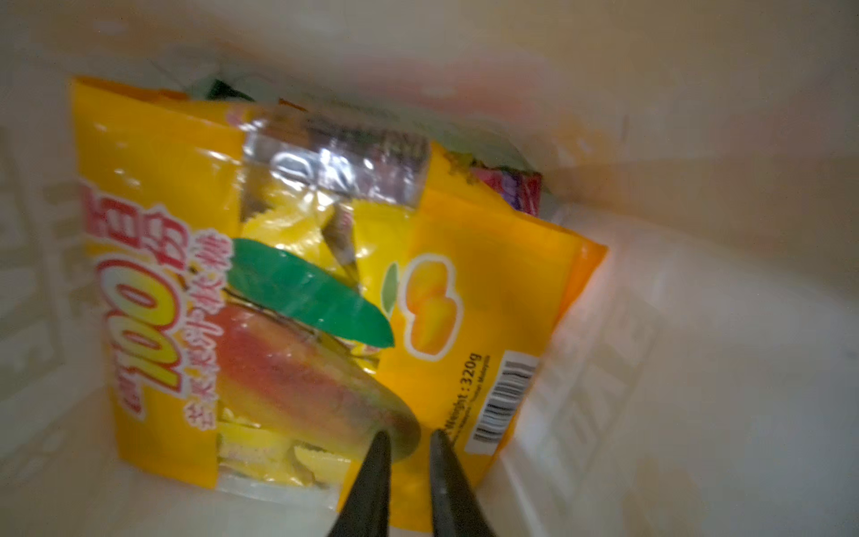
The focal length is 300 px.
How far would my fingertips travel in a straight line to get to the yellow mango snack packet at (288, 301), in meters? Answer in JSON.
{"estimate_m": 0.055}
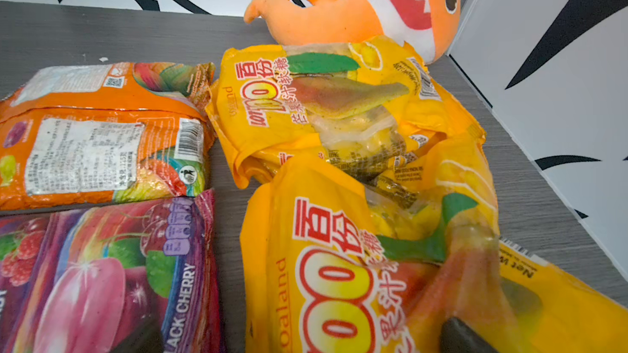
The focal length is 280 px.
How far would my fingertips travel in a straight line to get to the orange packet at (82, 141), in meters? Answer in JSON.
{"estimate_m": 0.174}
